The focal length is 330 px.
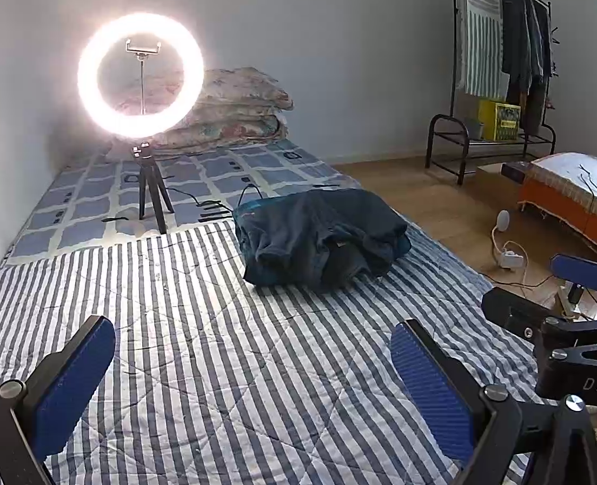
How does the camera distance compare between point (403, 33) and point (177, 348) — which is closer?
point (177, 348)

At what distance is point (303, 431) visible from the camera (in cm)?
31.7

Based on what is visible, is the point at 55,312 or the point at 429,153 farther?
the point at 429,153

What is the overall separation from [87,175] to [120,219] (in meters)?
0.504

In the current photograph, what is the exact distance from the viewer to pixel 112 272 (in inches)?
21.82

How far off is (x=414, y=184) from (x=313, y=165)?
943 millimetres

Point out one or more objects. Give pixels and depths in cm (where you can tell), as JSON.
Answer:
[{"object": "small tripod", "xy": [141, 78]}, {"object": "orange bench", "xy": [584, 197]}, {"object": "dark blue fleece jacket", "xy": [322, 237], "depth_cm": 50.6}, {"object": "blue-and-white striped quilt", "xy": [227, 371], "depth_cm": 37.8}, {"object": "clothes rack", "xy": [455, 28]}]

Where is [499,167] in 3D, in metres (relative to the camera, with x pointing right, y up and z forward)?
(1.312, 0.454, 1.838)

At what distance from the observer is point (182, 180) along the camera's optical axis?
98.4 centimetres

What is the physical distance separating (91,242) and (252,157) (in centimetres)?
69.1

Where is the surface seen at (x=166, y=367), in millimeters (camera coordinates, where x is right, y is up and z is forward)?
(-162, -161, 380)

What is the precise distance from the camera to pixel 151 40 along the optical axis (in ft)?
1.731

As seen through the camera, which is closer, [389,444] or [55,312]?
[389,444]

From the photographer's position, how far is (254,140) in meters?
1.300

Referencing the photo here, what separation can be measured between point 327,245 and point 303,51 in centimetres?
147.8

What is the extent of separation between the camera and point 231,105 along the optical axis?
1.158m

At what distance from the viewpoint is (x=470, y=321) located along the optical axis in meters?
0.465

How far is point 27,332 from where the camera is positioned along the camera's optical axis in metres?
0.391
